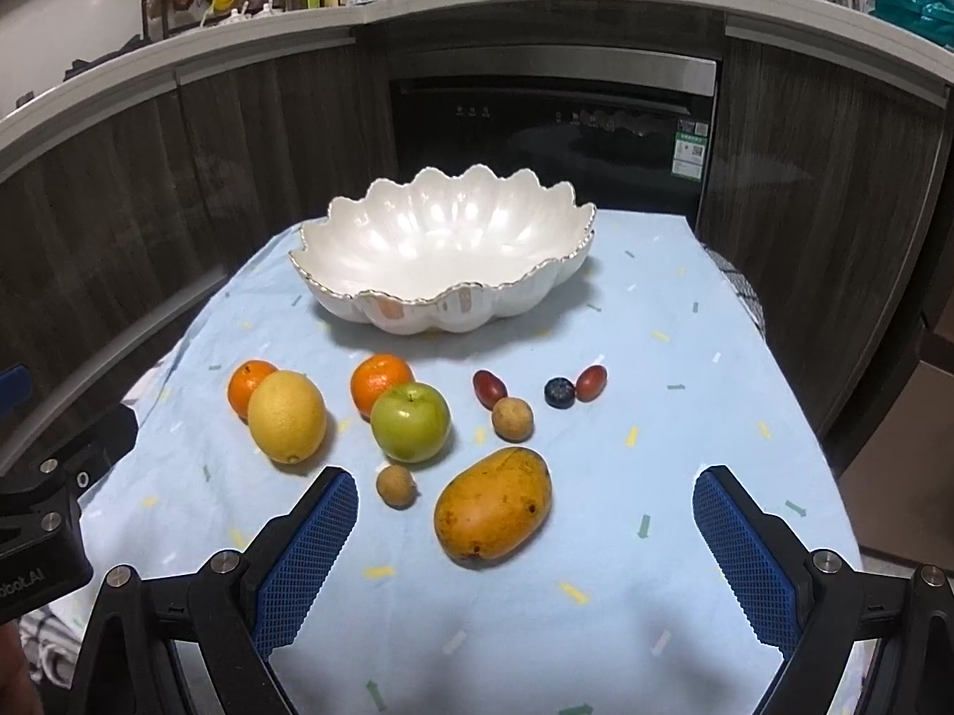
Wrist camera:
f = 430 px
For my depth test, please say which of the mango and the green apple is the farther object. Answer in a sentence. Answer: The farther one is the green apple.
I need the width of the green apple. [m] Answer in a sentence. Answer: I'd put it at 0.047 m.
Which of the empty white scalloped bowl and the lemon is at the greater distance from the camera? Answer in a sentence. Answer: The empty white scalloped bowl is deeper.
